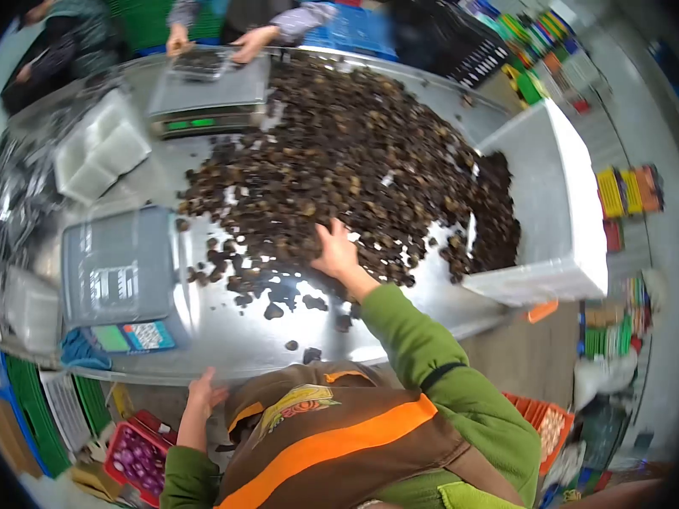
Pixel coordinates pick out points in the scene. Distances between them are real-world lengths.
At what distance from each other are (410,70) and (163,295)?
1.224 meters

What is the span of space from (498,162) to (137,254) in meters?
1.191

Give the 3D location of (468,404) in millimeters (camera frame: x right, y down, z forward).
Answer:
(137, 162, 221)

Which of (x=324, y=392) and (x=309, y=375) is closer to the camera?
(x=324, y=392)

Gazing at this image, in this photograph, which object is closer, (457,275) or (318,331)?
(318,331)

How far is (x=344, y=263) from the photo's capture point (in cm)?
56.8

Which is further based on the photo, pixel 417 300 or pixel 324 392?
pixel 417 300

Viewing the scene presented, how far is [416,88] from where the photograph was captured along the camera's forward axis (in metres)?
0.925

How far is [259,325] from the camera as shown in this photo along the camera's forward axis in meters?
0.597

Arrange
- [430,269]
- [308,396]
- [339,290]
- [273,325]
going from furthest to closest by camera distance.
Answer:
[430,269]
[339,290]
[273,325]
[308,396]

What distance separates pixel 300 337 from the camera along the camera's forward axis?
617 millimetres

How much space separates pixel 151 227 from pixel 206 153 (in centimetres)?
29.9

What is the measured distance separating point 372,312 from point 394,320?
5.7 centimetres

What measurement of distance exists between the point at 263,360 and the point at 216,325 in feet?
0.478

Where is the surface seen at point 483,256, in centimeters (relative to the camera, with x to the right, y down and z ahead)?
(46.3, 0.9, 74.7)

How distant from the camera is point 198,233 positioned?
0.599 m

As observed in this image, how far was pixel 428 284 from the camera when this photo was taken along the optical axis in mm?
741

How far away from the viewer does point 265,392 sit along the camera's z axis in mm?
445

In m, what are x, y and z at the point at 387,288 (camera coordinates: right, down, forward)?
(0.089, 0.063, 0.479)

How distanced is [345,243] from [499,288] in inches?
20.29

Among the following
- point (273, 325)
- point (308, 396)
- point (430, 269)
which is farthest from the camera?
point (430, 269)

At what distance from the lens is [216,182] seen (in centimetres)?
60.4

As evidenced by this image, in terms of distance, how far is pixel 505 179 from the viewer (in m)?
0.841
